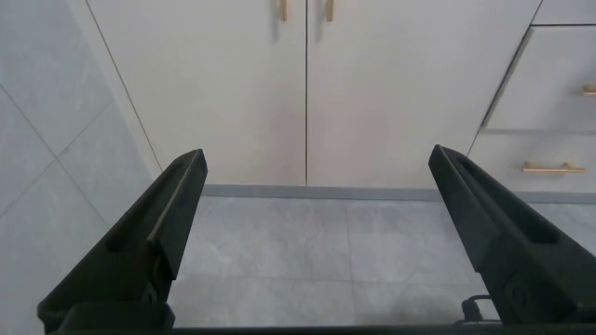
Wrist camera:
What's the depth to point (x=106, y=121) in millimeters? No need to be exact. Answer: 699 mm
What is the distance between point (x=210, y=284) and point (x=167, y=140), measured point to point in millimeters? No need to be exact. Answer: 411 mm
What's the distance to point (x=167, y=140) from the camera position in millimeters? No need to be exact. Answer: 810 mm
